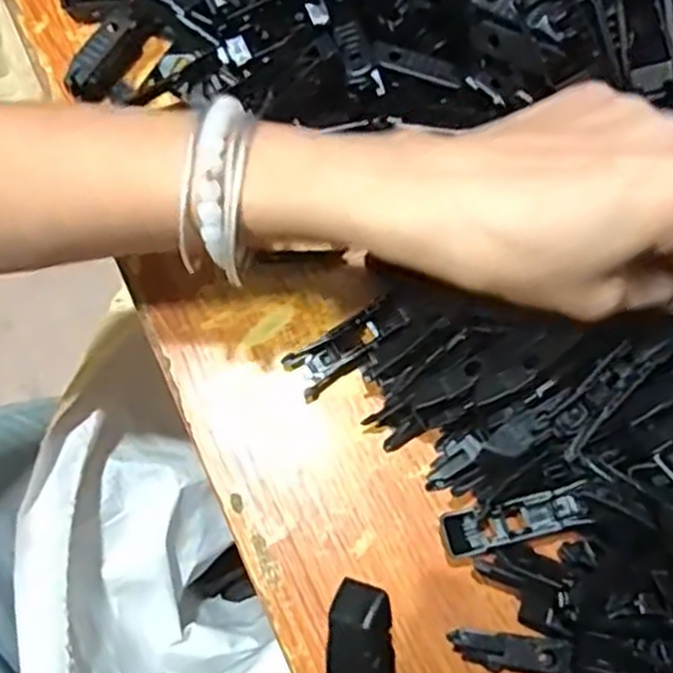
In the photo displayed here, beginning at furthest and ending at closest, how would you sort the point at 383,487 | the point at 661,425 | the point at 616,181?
the point at 383,487 > the point at 661,425 > the point at 616,181

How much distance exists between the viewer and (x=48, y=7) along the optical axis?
404 mm

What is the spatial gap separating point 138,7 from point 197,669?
1.238 ft

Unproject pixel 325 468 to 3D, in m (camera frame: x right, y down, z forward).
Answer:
(-0.005, 0.059, 0.349)

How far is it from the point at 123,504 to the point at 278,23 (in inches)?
11.15

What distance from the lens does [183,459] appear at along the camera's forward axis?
0.496m

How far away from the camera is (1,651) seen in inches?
15.42

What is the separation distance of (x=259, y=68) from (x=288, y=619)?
242mm

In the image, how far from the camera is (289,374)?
35.9 cm

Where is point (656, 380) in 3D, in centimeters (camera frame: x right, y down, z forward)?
(12.4, 1.8, 30.3)

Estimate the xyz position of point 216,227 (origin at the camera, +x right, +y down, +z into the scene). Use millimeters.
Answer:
(-40, -35, 260)

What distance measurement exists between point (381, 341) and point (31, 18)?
244mm

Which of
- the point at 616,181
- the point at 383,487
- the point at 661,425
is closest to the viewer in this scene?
the point at 616,181

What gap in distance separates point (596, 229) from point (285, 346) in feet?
0.543

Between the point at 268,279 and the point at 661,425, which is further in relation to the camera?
the point at 268,279

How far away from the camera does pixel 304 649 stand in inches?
12.90

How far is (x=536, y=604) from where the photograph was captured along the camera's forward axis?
13.12 inches

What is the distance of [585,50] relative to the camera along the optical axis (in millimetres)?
310

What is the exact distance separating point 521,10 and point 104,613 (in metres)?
0.380

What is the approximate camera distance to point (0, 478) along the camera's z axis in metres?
0.448

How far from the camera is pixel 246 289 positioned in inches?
14.54

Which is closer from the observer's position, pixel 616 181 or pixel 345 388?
pixel 616 181
